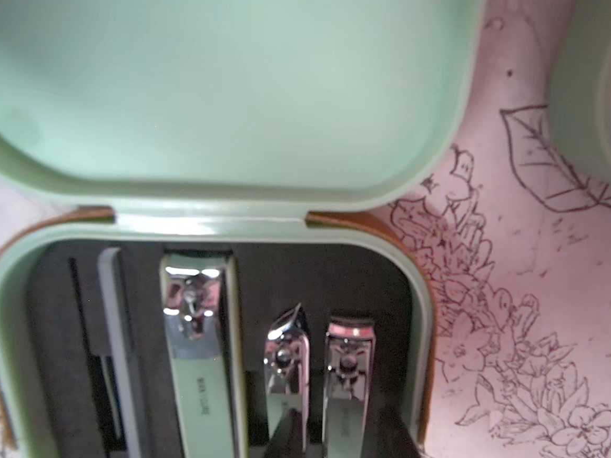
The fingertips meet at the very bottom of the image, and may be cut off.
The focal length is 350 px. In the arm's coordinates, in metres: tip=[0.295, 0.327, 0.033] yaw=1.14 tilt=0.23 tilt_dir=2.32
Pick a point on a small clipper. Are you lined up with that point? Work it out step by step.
Small clipper: at (345, 400)
Where the gripper would land: (340, 407)
Gap right in the image ≈ 0.001 m
Gap up in the image ≈ 0.002 m
Image right, in the arm's axes = (cos(yaw), sin(yaw)) = (cos(1.14), sin(1.14)) = (0.418, 0.909)
Image up, in the arm's axes = (-sin(yaw), cos(yaw)) = (-0.909, 0.418)
Move = gap right × image right + gap up × image up = 0.001 × (0.418, 0.909) + 0.002 × (-0.909, 0.418) = (-0.001, 0.002) m
Target = tip + move = (0.295, 0.327) + (-0.001, 0.002) = (0.294, 0.329) m
Length of the move = √((-0.001)² + 0.002²) = 0.002 m
Lined up (within 0.02 m)? 0.002 < 0.02, so yes
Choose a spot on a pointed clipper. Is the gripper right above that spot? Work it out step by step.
Pointed clipper: at (286, 351)
Where the gripper would land: (340, 407)
Gap right in the image ≈ -0.015 m
Gap up in the image ≈ 0.018 m
Image right, in the arm's axes = (cos(yaw), sin(yaw)) = (cos(1.14), sin(1.14)) = (0.418, 0.909)
Image up, in the arm's axes = (-sin(yaw), cos(yaw)) = (-0.909, 0.418)
Move = gap right × image right + gap up × image up = -0.015 × (0.418, 0.909) + 0.018 × (-0.909, 0.418) = (-0.023, -0.006) m
Target = tip + move = (0.295, 0.327) + (-0.023, -0.006) = (0.272, 0.321) m
Length of the move = √((-0.023)² + (-0.006)²) = 0.024 m
Lined up (within 0.02 m)? 0.024 ≥ 0.02, so no
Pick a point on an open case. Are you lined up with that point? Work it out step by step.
Open case: at (192, 57)
Where the gripper would land: (340, 407)
Gap right in the image ≈ -0.033 m
Gap up in the image ≈ 0.087 m
Image right, in the arm's axes = (cos(yaw), sin(yaw)) = (cos(1.14), sin(1.14)) = (0.418, 0.909)
Image up, in the arm's axes = (-sin(yaw), cos(yaw)) = (-0.909, 0.418)
Move = gap right × image right + gap up × image up = -0.033 × (0.418, 0.909) + 0.087 × (-0.909, 0.418) = (-0.093, 0.006) m
Target = tip + move = (0.295, 0.327) + (-0.093, 0.006) = (0.202, 0.333) m
Length of the move = √((-0.093)² + 0.006²) = 0.093 m
Lined up (within 0.02 m)? 0.093 ≥ 0.02, so no
